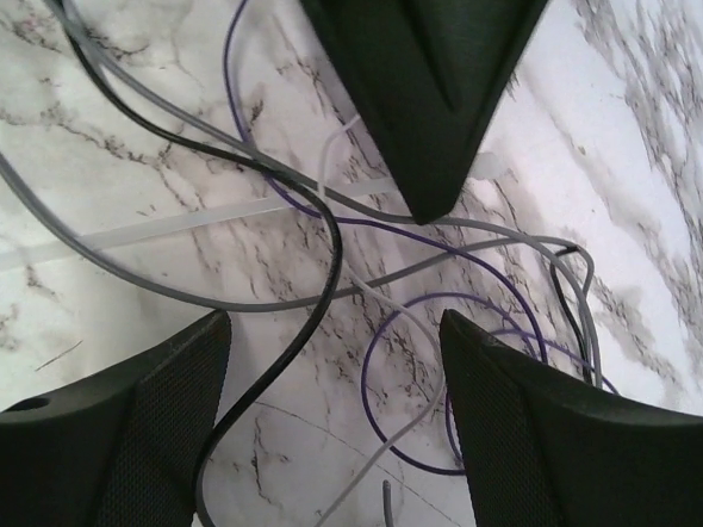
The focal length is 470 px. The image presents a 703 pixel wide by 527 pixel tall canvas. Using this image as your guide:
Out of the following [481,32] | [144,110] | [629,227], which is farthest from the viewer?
[629,227]

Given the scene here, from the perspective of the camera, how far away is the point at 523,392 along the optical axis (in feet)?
0.276

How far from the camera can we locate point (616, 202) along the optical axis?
0.267 m

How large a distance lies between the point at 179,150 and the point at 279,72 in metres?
0.050

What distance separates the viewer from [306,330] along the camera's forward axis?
0.548 feet

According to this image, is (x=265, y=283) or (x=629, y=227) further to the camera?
(x=629, y=227)

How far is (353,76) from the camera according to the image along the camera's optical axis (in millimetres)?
119

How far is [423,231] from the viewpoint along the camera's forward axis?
0.198 m

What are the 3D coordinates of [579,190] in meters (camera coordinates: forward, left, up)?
(0.252, -0.122, 0.039)

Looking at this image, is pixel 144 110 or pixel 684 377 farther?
pixel 684 377

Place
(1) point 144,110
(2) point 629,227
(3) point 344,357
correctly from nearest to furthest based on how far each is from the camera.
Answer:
1. (1) point 144,110
2. (3) point 344,357
3. (2) point 629,227

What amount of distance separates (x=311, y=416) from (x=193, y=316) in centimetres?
5.4

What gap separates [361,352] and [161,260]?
0.258 feet

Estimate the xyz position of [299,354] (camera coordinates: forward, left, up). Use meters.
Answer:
(0.165, 0.018, -0.032)

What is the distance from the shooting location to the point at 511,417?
0.086 m

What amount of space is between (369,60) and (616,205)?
0.687 feet

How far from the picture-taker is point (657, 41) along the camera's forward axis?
31.0 cm

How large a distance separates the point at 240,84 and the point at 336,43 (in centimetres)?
6.6

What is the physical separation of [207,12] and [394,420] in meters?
0.165

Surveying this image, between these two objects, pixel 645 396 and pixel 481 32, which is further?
pixel 645 396

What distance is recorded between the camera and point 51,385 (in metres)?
0.128

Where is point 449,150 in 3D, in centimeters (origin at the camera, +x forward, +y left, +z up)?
(13.4, -2.8, 3.2)

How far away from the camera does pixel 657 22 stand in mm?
313
